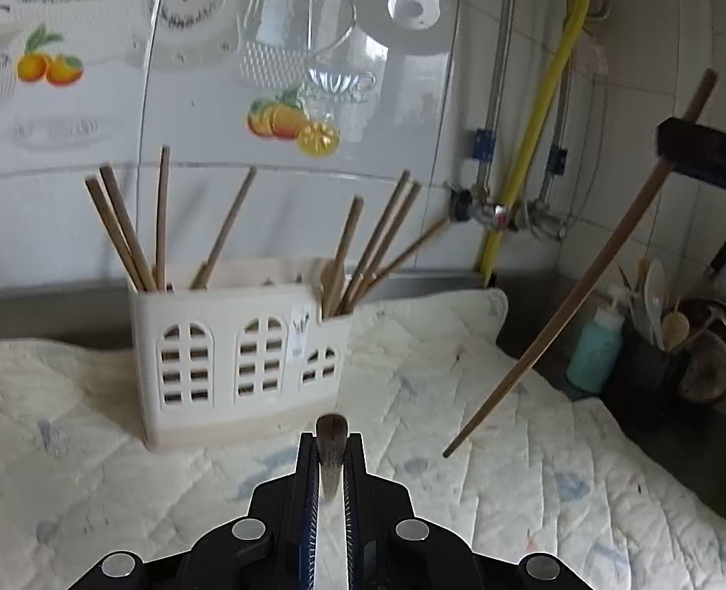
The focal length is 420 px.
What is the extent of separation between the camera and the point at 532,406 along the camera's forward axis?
1.562 ft

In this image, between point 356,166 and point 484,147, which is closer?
point 356,166

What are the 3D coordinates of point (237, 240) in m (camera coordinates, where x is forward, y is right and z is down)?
(0.409, -0.125, -0.057)

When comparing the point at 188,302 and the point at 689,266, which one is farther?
the point at 689,266

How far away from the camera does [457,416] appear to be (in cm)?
43.7

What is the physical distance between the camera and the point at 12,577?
5.95 inches

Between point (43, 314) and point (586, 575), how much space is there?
514 millimetres

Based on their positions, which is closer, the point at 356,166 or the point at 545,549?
the point at 545,549

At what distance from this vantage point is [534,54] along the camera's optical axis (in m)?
0.510

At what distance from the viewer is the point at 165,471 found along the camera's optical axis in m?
0.287

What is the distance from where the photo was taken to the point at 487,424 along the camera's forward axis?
1.404ft

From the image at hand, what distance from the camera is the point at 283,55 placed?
359mm

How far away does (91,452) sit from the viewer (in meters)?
0.280

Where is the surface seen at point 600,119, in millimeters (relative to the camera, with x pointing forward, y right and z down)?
(595, 405, -307)

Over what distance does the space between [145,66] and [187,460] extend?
0.344 m

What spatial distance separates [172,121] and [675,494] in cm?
63.9

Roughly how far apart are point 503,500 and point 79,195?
46.3 cm

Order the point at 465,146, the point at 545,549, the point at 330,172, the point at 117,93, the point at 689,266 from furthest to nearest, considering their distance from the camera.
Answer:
the point at 689,266, the point at 465,146, the point at 330,172, the point at 117,93, the point at 545,549

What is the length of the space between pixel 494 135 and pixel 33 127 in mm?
488

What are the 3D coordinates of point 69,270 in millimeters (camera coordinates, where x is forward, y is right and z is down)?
(328, -272, -30)

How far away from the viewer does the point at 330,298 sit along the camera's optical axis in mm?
344

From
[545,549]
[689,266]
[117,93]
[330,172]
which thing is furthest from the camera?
[689,266]

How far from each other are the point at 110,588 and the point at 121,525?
0.238 metres
